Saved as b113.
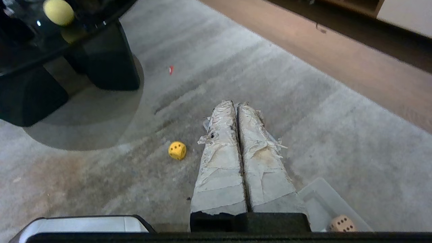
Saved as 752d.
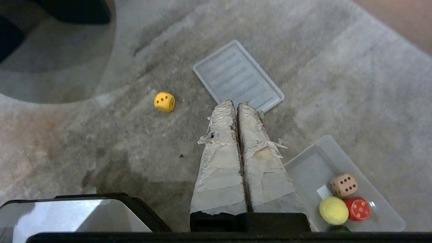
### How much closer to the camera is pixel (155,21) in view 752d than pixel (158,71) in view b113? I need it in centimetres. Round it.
30 centimeters

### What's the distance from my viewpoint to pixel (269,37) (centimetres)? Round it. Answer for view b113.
roughly 119 centimeters

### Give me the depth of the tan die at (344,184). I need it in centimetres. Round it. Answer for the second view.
roughly 54 centimeters

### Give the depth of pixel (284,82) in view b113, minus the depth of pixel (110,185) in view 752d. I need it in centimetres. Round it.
31 centimeters

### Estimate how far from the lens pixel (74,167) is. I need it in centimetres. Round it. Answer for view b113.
roughly 83 centimeters

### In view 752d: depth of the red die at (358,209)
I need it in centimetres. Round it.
roughly 52 centimeters

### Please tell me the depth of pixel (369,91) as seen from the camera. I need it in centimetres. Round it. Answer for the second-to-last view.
roughly 89 centimeters

